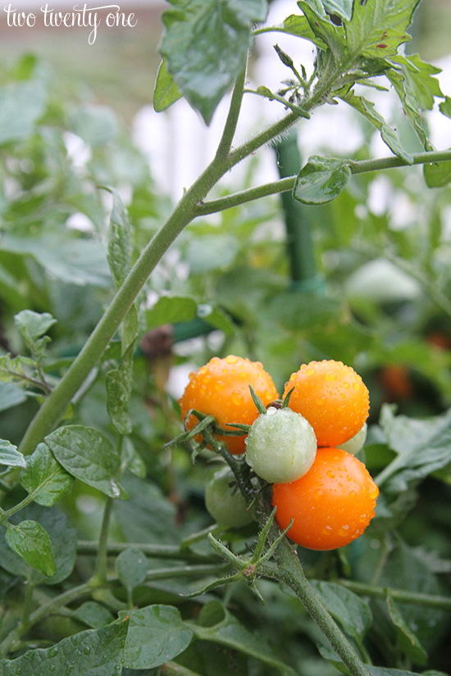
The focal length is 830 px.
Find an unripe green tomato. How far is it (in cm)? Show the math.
Position in the image: (280, 446)
Endpoints: (277, 483), (284, 408)
Size in the image = √((284 - 277)² + (483 - 408)²) = 75 px
Real size ≈ 1.9 cm
Depth = focal length × real size / size in the image = 830 × 1.9 / 75 = 21.0 cm
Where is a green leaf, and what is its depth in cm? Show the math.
Position in the image: (234, 636)
Endpoints: (200, 614), (296, 673)
Size in the image = √((296 - 200)² + (673 - 614)²) = 113 px
Real size ≈ 3.5 cm
Depth = focal length × real size / size in the image = 830 × 3.5 / 113 = 25.7 cm
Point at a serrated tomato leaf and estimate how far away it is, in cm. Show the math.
Position in the image: (88, 457)
Endpoints: (56, 429), (126, 494)
Size in the image = √((126 - 56)² + (494 - 429)²) = 96 px
Real size ≈ 2.8 cm
Depth = focal length × real size / size in the image = 830 × 2.8 / 96 = 24.2 cm
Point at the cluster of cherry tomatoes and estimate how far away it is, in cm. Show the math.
Position in the image: (293, 443)
Endpoints: (218, 358), (366, 527)
Size in the image = √((366 - 218)² + (527 - 358)²) = 225 px
Real size ≈ 6.1 cm
Depth = focal length × real size / size in the image = 830 × 6.1 / 225 = 22.5 cm
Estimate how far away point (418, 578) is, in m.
0.33
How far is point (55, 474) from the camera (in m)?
0.24
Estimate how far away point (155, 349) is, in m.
0.36
